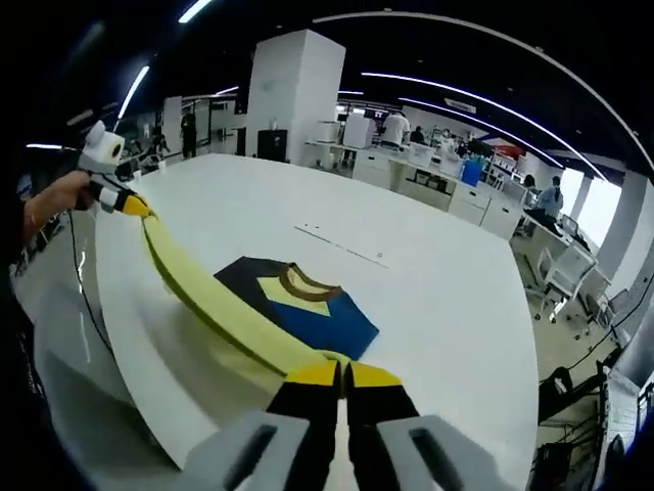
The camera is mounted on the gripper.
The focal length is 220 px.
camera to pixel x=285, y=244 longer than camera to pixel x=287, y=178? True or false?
false
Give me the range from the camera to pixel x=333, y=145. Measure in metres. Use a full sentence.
The camera sees pixel x=333, y=145 at a depth of 2.33 m.
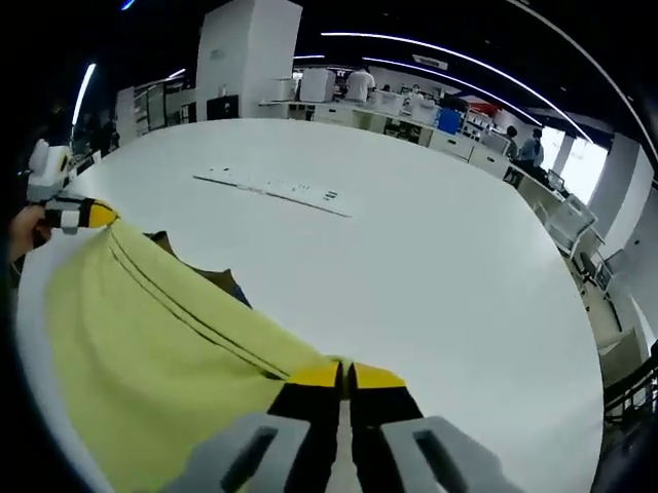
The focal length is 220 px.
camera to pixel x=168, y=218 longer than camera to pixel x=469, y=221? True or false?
false
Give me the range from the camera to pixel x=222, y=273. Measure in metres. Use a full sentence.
The camera sees pixel x=222, y=273 at a depth of 0.16 m.
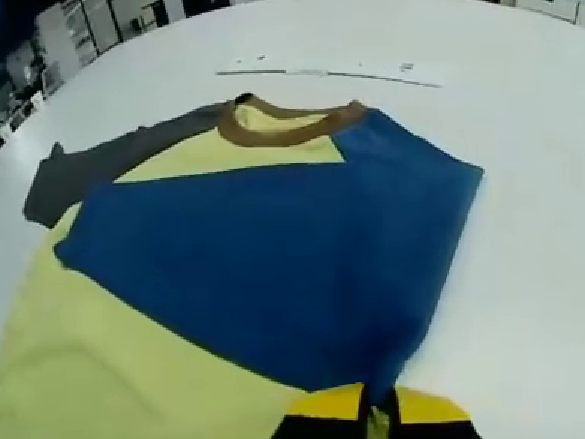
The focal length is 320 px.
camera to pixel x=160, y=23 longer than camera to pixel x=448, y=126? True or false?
true
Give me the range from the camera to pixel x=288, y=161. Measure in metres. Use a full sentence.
The camera sees pixel x=288, y=161 at a depth of 0.21 m.
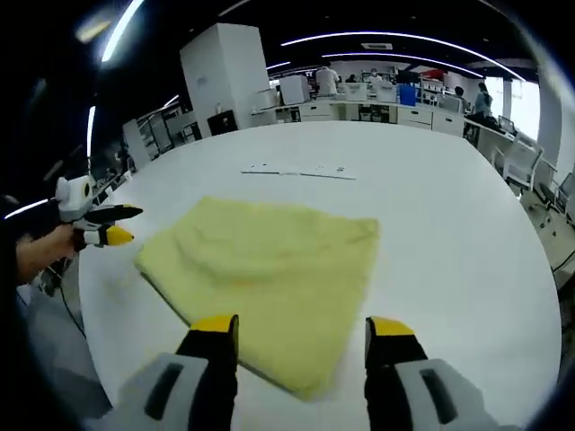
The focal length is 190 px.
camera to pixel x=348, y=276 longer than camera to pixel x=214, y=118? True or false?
false
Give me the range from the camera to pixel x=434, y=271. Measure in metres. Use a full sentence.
The camera sees pixel x=434, y=271 at a depth of 0.17 m.
